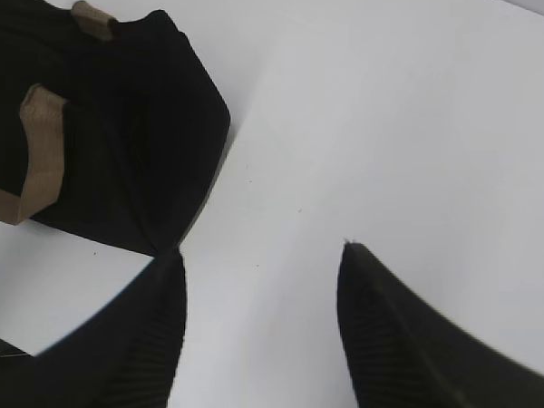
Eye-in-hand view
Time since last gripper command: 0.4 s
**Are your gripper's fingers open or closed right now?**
Open

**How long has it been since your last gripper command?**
It has been 0.4 s since my last gripper command.

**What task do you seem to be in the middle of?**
I seem to be reaching toward or handling a black item with tan parts on a white surface, though the exact task isn't clear.

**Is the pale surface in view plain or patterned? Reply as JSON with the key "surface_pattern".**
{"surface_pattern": "plain"}

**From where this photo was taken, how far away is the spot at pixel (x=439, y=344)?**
In this image, the depth of the spot at pixel (x=439, y=344) is roughly 7.6 cm.

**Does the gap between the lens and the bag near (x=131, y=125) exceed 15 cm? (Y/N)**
Y

